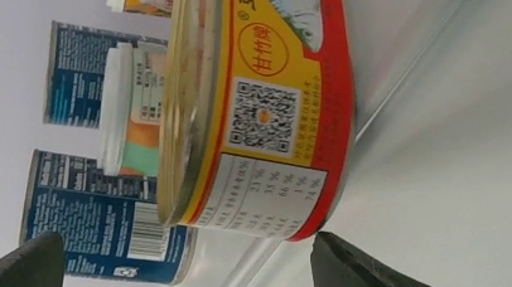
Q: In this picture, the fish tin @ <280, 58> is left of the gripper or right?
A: right
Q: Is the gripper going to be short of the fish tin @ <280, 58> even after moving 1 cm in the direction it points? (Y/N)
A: Y
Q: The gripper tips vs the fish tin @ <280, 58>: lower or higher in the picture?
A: lower
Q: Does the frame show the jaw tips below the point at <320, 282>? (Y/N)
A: N
